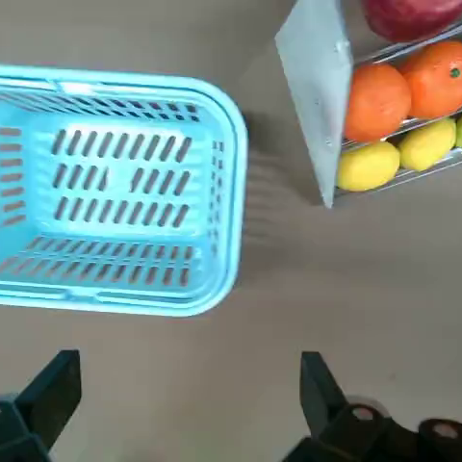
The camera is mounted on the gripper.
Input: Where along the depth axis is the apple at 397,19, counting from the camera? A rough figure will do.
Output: 26 centimetres
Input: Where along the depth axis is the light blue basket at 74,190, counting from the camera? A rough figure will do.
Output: 54 centimetres
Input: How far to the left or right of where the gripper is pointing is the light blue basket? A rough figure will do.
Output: left: 20 centimetres
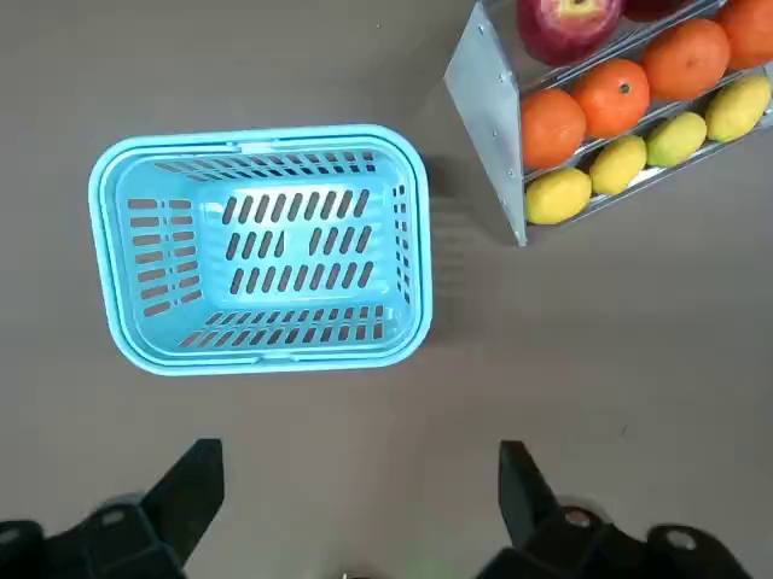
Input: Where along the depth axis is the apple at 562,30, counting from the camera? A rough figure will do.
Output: 35 centimetres
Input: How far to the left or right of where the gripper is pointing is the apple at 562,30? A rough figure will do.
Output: right: 13 centimetres
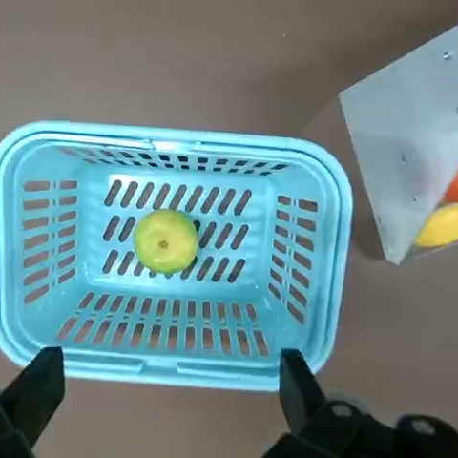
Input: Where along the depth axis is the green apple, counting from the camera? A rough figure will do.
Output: 44 centimetres
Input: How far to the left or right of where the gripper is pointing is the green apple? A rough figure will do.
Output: left: 3 centimetres
